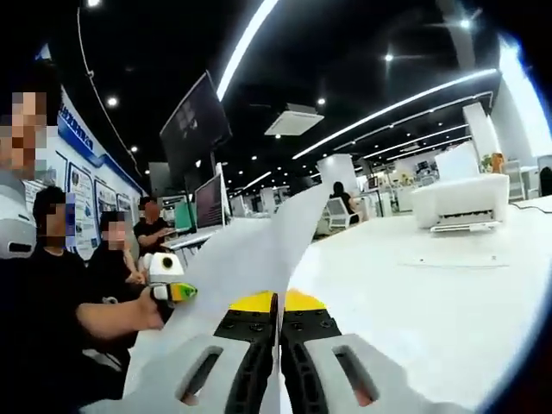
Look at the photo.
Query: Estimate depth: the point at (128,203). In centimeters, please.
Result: About 326.8 cm.
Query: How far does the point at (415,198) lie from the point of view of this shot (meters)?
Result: About 0.503 m.
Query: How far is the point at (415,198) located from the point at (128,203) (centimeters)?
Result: About 485.4 cm.
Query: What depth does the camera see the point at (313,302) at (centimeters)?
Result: About 9.4 cm.
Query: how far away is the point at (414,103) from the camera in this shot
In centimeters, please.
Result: About 294.7 cm.
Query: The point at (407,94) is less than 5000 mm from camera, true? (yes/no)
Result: Yes.
